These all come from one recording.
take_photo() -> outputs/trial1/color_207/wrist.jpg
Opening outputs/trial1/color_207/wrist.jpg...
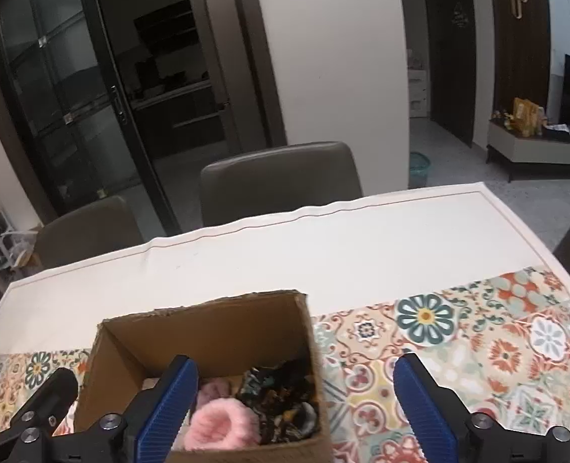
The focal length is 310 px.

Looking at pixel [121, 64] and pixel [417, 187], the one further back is pixel [121, 64].
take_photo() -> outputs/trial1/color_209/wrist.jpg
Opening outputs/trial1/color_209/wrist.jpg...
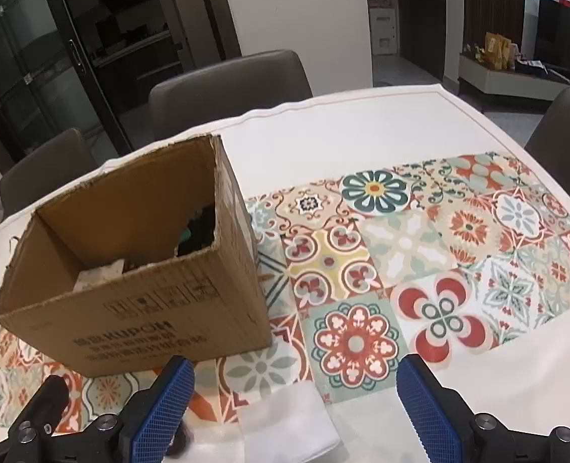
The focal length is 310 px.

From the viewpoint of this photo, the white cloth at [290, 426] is 21 centimetres away.
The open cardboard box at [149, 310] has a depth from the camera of 20 centimetres.
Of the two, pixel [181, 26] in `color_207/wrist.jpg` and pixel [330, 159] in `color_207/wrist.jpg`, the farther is pixel [181, 26] in `color_207/wrist.jpg`.
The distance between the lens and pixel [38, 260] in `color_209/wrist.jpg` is 26 centimetres.
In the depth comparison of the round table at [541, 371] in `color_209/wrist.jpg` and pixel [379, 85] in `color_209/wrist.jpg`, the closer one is the round table at [541, 371] in `color_209/wrist.jpg`.
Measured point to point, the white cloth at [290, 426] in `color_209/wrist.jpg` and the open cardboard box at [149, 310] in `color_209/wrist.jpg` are 14 centimetres apart.
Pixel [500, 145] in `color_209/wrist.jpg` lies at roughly 45 centimetres from the camera.
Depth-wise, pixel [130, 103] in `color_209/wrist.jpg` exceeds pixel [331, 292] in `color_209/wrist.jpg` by 278 centimetres.
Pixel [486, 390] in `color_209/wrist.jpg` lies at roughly 21 centimetres from the camera.
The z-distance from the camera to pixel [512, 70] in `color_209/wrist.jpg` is 169 centimetres.
